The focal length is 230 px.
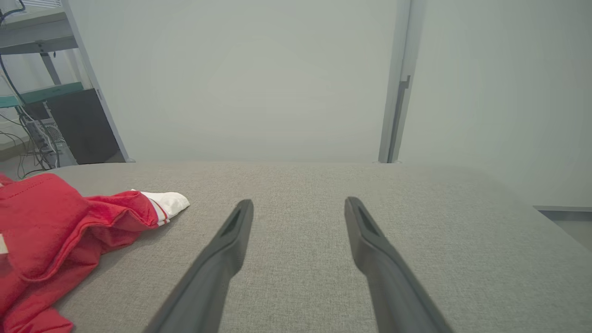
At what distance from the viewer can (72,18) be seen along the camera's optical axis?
67.2 centimetres

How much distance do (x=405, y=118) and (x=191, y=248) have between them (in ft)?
2.279

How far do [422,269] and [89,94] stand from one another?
2.102 metres

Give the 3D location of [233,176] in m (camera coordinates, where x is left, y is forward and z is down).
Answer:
(0.117, 0.424, -0.017)

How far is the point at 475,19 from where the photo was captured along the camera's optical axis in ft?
1.818

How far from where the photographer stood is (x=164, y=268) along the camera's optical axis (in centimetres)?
24.3

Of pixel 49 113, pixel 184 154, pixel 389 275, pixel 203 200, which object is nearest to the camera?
pixel 389 275

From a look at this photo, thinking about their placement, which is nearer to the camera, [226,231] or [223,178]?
[226,231]

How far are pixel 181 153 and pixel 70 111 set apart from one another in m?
1.088

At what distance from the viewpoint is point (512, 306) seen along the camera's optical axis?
199mm

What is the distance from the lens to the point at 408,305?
0.197 feet

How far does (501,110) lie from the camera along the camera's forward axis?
652 mm

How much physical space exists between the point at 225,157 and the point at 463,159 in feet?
2.688

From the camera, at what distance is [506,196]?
355mm

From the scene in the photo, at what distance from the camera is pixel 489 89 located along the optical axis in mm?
628

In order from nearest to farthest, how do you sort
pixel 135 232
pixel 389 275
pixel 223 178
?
pixel 389 275 < pixel 135 232 < pixel 223 178

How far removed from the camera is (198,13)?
24.83 inches

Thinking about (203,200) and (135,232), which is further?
(203,200)

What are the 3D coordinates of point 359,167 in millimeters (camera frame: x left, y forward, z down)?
(-125, 448, -37)

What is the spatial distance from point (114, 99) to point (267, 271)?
0.925m

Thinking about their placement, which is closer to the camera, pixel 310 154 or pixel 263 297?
pixel 263 297

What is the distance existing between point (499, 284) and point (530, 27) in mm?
721

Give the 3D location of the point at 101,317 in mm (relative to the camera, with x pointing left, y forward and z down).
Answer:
(178, 202, 120)
